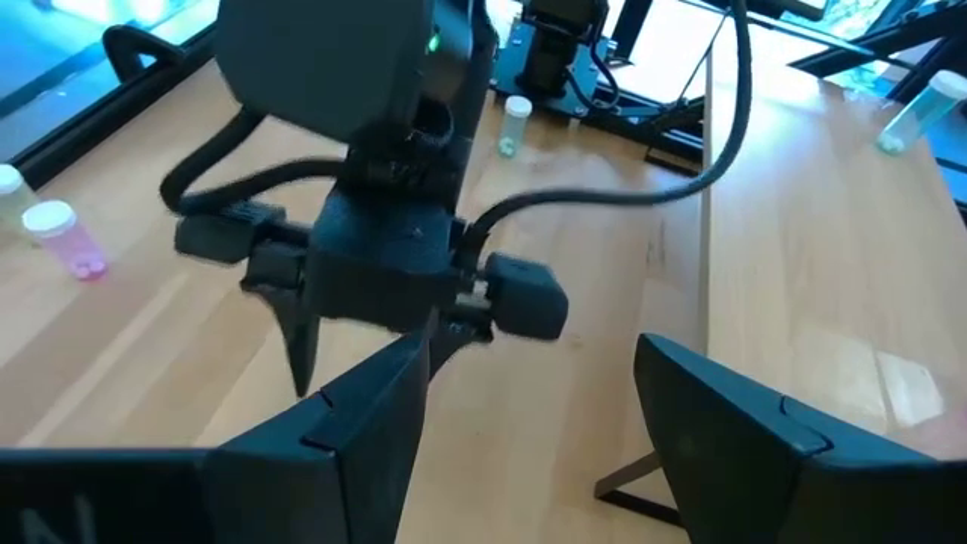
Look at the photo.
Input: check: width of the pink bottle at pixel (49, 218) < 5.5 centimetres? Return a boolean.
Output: true
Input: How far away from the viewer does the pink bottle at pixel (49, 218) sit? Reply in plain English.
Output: The pink bottle at pixel (49, 218) sits about 32.8 centimetres away.
